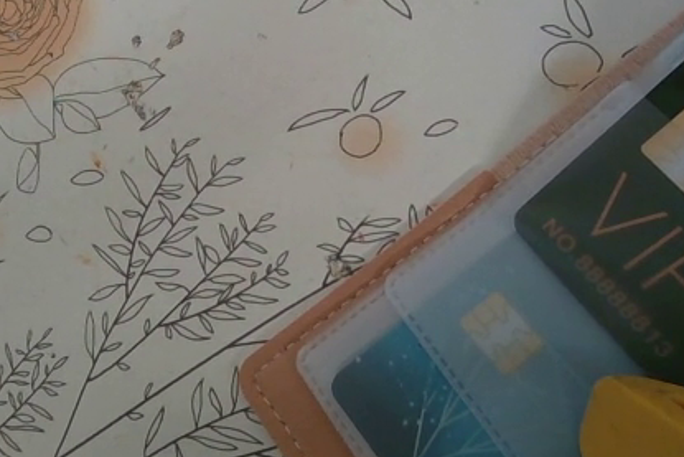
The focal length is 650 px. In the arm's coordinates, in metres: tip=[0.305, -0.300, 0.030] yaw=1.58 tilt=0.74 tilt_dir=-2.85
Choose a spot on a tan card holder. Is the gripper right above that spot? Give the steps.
Tan card holder: at (297, 421)
Where the gripper would land: (300, 402)
Error right in the picture ≈ -0.001 m
Error up in the picture ≈ -0.004 m
Picture right, in the arm's axes = (cos(yaw), sin(yaw)) = (cos(1.58), sin(1.58)) = (-0.009, 1.000)
Picture up, in the arm's axes = (-sin(yaw), cos(yaw)) = (-1.000, -0.009)
Move = error right × picture right + error up × picture up = -0.001 × (-0.009, 1.000) + (-0.004) × (-1.000, -0.009) = (0.004, -0.001) m
Target = tip + move = (0.305, -0.300) + (0.004, -0.001) = (0.309, -0.301) m
Distance to move = √(0.004² + (-0.001)²) = 0.004 m
Lined up (within 0.02 m)? 0.004 < 0.02, so yes
